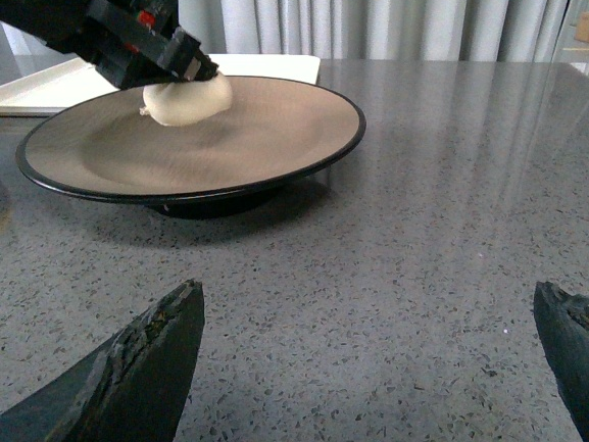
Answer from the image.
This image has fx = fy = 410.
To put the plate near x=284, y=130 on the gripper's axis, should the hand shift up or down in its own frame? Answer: Down.
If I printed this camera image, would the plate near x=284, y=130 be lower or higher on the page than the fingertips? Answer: Higher.
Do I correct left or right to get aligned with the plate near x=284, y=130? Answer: Left.
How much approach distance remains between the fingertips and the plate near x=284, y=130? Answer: Around 23.8cm.
